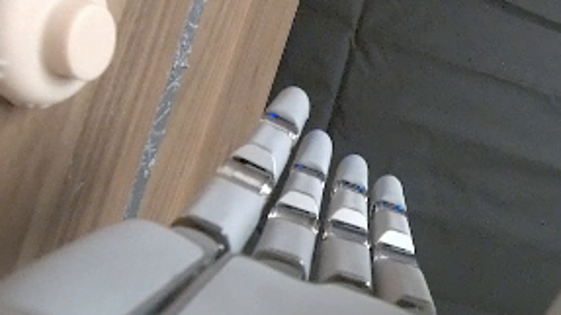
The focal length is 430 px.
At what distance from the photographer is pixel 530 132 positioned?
0.53m

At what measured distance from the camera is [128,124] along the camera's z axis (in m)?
0.26

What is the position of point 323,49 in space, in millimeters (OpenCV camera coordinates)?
(59, -127, 565)

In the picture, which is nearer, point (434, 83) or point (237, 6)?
point (237, 6)

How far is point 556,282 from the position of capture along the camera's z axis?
522 mm

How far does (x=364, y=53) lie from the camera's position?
55.9 cm

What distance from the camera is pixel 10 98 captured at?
6.56 inches

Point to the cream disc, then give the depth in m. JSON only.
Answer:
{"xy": [36, 20], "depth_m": 0.155}

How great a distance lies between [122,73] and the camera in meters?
0.24

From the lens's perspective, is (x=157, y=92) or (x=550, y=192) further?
(x=550, y=192)

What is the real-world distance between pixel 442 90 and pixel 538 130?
0.464 ft

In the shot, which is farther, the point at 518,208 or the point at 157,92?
the point at 518,208

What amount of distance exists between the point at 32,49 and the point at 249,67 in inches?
11.27

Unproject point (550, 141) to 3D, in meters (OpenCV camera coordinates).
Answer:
(0.363, -0.021, 0.523)

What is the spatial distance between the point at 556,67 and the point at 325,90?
0.31 m

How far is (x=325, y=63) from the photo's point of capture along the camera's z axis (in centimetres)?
56.5

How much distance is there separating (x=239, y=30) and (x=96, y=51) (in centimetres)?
22.0

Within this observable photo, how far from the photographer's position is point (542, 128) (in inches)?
20.66
